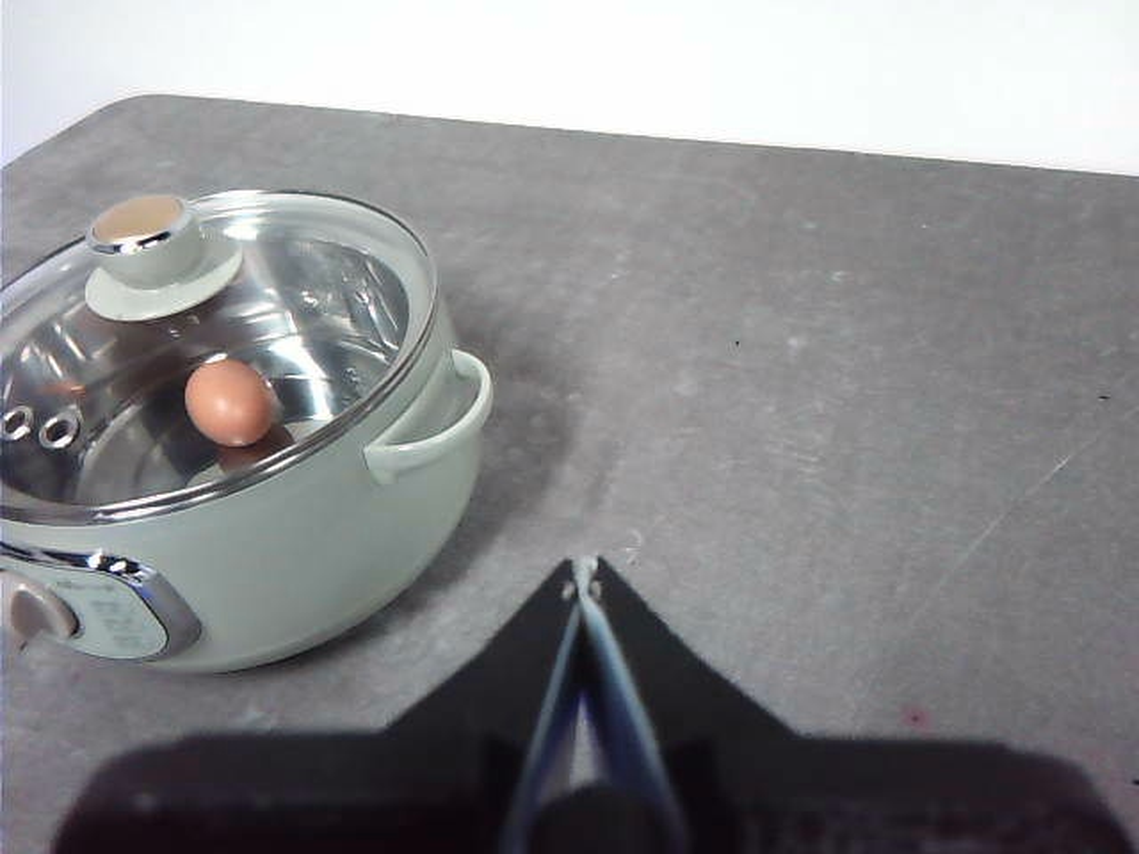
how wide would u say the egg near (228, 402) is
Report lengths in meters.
0.047 m.
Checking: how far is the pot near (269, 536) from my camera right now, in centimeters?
32.9 cm.
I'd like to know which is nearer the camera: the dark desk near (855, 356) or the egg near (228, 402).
The egg.
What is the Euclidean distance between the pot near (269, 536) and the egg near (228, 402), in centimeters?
12.0 cm.
